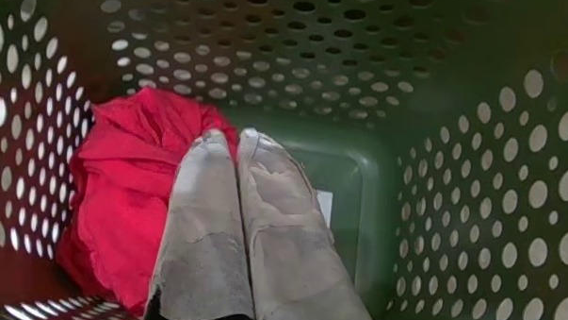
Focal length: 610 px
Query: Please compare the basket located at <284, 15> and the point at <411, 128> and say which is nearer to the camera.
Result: the basket located at <284, 15>
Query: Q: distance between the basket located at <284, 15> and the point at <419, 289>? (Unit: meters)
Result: Estimated: 0.27 m.
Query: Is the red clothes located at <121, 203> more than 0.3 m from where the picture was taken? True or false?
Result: True.
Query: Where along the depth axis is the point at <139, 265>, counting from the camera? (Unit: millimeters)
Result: Depth: 523 mm.
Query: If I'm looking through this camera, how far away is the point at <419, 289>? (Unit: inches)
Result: Its depth is about 23 in.
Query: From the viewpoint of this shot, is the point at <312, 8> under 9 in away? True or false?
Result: False.
